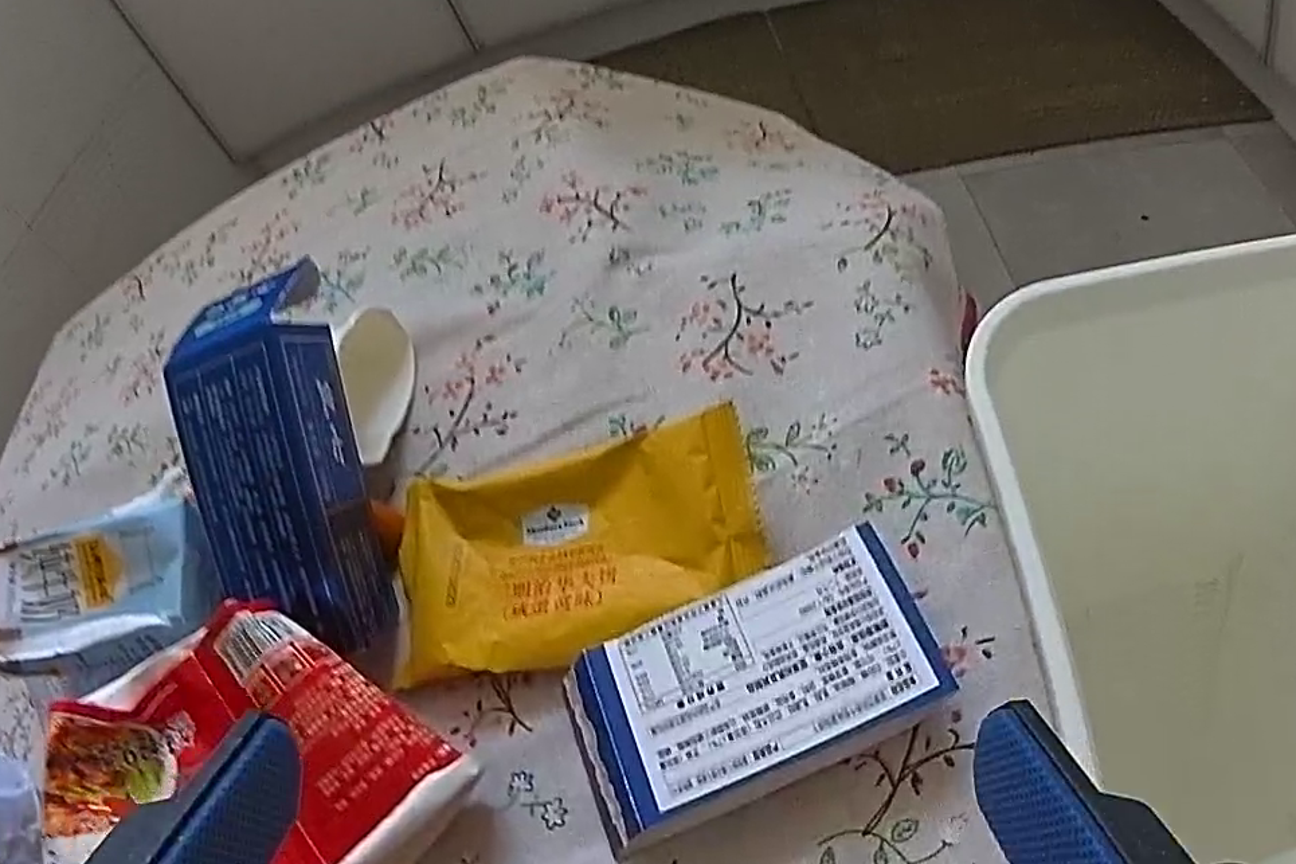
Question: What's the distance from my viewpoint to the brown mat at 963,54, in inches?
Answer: Around 29.7 inches

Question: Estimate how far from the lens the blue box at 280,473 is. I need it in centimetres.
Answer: Around 25.0 centimetres

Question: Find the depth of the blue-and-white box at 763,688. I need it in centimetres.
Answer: Around 21.2 centimetres

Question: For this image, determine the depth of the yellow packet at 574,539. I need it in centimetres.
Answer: Around 26.6 centimetres

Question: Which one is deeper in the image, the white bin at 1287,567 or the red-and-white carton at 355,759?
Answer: The white bin

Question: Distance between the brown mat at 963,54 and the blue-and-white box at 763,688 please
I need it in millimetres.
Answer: Around 813 millimetres

